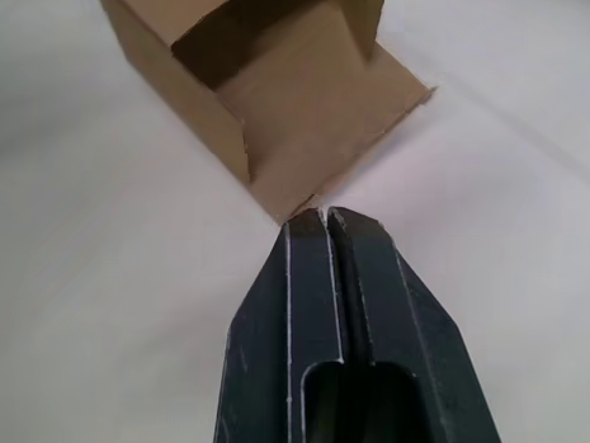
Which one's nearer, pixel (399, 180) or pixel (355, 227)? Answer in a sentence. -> Pixel (355, 227) is nearer the lens.
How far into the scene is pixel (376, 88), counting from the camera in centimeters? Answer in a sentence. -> I'd say 29.1 centimetres.
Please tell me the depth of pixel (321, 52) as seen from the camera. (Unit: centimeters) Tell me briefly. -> 29.3 centimetres.
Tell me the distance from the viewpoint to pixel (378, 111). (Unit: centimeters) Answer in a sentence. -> The camera is 28.7 centimetres from pixel (378, 111).
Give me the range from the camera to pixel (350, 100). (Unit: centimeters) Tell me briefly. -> 28.6 centimetres.
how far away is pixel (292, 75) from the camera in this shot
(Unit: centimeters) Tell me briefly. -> Looks like 28.7 centimetres.
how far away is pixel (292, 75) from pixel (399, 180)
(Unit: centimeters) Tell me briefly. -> Best guess: 8.6 centimetres.
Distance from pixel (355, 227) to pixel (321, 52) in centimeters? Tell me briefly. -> Around 23.6 centimetres, point to point.
